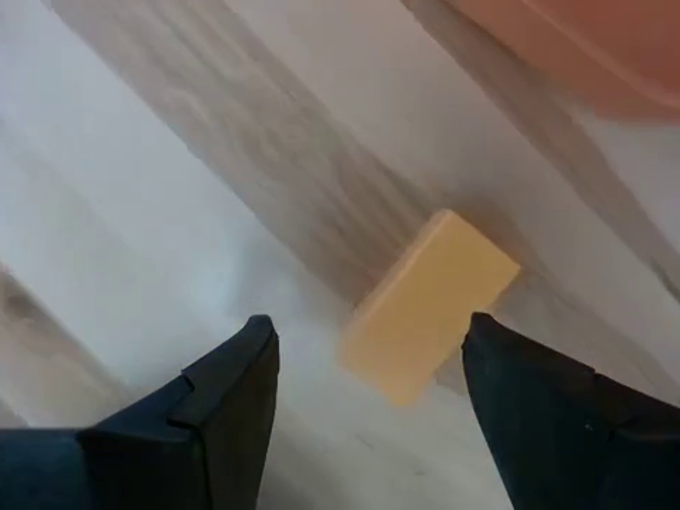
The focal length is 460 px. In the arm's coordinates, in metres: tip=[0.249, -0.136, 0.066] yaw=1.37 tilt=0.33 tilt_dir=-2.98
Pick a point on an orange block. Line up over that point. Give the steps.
Orange block: pixel (429, 303)
Where the gripper would land: (373, 313)
Gap right in the image: about 0.018 m
Gap up in the image: about 0.004 m
Image right, in the arm's axes = (cos(yaw), sin(yaw)) = (cos(1.37), sin(1.37)) = (0.199, 0.980)
Image up, in the arm's axes = (-sin(yaw), cos(yaw)) = (-0.980, 0.199)
Move = gap right * image right + gap up * image up = 0.018 * (0.199, 0.980) + 0.004 * (-0.980, 0.199) = (0.000, 0.018) m
New position = tip + move = (0.249, -0.136) + (0.000, 0.018) = (0.249, -0.118) m
Length of the move = sqrt(0.000^2 + 0.018^2) = 0.018 m
Lined up already (within 0.02 m)? 0.018 < 0.02, so yes
